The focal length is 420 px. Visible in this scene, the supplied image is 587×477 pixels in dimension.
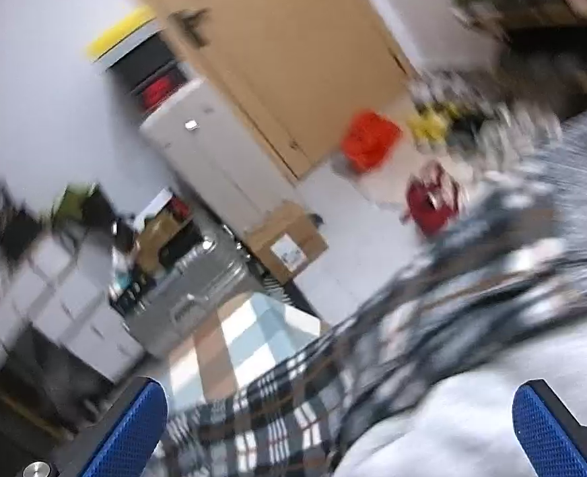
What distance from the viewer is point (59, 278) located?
1353mm

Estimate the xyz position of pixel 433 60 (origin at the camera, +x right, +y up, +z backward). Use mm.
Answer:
(628, 835, -1734)

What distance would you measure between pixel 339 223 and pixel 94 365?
3.692ft

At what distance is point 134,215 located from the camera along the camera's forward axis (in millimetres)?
1762

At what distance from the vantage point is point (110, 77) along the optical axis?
153.3cm

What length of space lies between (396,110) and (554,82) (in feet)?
3.390

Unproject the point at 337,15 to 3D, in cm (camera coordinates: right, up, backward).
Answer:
(17.3, 100.6, -167.5)

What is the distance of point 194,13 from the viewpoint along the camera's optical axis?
152.8cm

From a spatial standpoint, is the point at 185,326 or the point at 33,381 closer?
the point at 185,326

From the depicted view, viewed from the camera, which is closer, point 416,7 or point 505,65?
point 505,65

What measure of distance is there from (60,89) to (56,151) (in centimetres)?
26.9

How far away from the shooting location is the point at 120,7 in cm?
143.2

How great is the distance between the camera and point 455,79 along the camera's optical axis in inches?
58.15

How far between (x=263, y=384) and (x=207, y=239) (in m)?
0.889

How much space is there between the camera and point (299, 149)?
73.48 inches

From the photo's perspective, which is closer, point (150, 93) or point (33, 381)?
point (150, 93)

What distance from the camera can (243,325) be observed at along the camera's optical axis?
1.996 feet
